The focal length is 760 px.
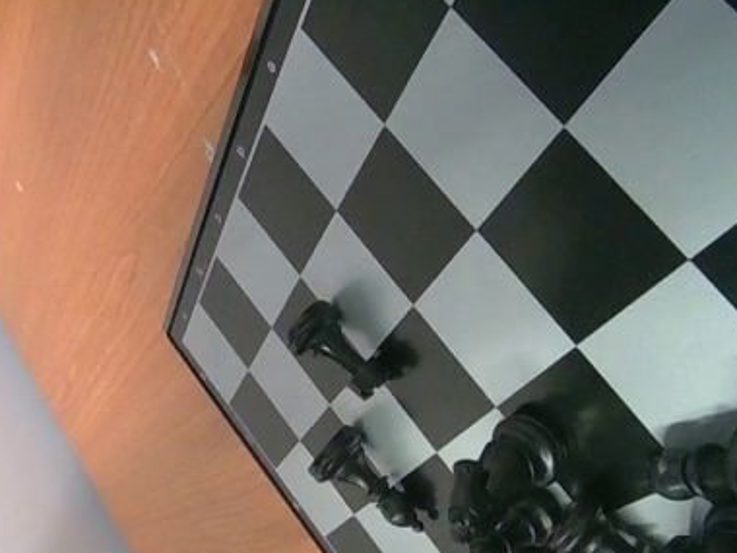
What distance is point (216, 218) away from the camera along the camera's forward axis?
0.24 meters

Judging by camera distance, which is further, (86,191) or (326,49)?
(86,191)

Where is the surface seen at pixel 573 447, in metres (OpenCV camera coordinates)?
(0.045, 0.038, 0.170)

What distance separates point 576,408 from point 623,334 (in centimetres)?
2.3

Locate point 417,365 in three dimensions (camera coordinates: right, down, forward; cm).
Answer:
(1.2, 2.3, 19.8)

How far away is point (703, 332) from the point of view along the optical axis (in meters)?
0.14

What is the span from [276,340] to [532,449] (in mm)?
103

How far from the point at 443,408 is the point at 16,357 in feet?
1.84

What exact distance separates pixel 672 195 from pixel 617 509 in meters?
0.07

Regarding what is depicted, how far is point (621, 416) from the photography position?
157mm

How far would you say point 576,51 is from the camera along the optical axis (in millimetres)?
135

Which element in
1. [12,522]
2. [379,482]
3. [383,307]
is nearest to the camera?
[383,307]

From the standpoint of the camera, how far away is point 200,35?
0.24 meters

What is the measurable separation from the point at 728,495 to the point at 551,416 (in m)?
0.04

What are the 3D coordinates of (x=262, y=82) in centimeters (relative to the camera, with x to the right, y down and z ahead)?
(-2.8, -5.0, 19.8)

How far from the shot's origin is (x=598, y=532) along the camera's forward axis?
16.2 cm

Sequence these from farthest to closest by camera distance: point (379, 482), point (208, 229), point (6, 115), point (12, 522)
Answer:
1. point (12, 522)
2. point (6, 115)
3. point (208, 229)
4. point (379, 482)

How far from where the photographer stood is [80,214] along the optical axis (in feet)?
1.23

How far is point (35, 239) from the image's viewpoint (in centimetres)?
44.3

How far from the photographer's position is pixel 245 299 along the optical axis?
0.820 feet

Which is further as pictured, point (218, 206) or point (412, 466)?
point (218, 206)

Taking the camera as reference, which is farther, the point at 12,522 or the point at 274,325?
the point at 12,522

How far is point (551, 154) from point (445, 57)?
1.14 inches
